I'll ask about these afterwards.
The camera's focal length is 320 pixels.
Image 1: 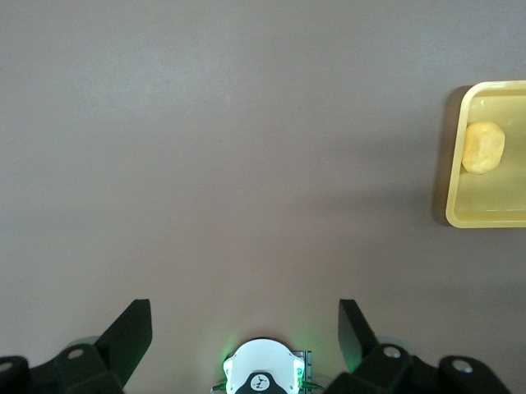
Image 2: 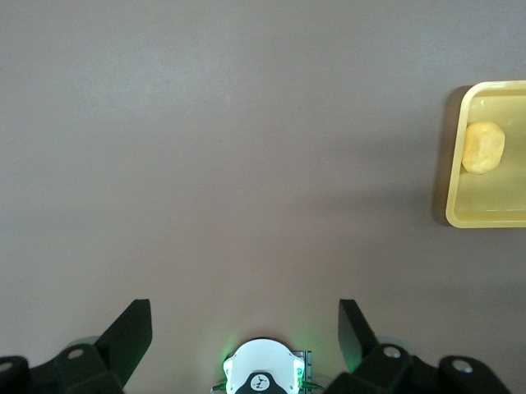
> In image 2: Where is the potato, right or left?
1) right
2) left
1
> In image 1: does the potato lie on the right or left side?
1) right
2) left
1
